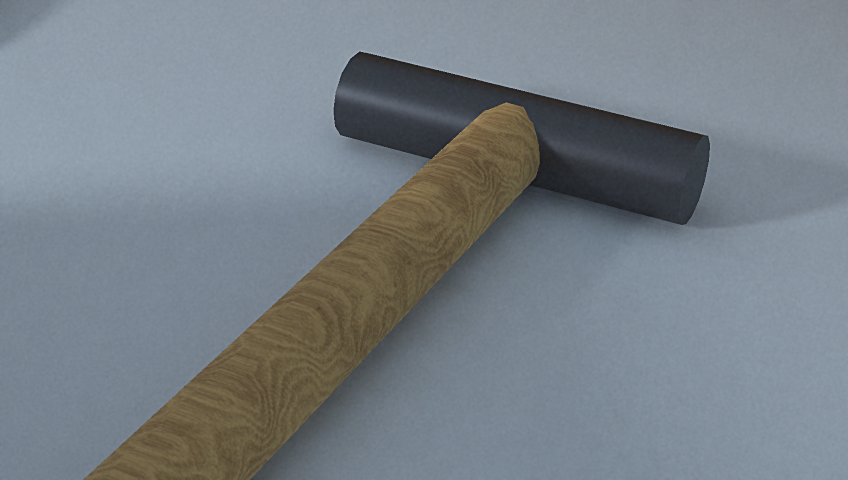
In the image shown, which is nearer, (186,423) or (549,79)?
(186,423)

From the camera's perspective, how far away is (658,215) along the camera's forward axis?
0.495 metres

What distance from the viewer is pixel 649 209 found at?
0.493 metres

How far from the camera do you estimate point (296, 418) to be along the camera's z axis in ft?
1.268

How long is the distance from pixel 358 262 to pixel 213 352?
0.044 metres

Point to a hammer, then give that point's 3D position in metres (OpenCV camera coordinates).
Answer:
(403, 249), at (-0.005, 0.002, 0.434)

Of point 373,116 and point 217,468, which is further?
point 373,116

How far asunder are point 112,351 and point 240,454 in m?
0.075

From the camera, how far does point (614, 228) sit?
0.497m

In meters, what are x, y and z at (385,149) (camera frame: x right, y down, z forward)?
(-0.012, -0.028, 0.533)

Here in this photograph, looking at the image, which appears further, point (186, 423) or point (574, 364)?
point (574, 364)

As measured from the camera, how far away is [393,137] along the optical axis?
0.520 metres

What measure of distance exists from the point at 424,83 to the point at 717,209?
0.309ft

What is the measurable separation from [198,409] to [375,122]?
172 mm

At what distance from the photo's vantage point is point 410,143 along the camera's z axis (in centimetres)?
51.9

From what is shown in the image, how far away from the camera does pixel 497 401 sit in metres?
0.419

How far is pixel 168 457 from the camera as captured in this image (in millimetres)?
353

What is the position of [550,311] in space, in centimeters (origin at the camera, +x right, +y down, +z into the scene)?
(3.3, 1.9, 45.6)
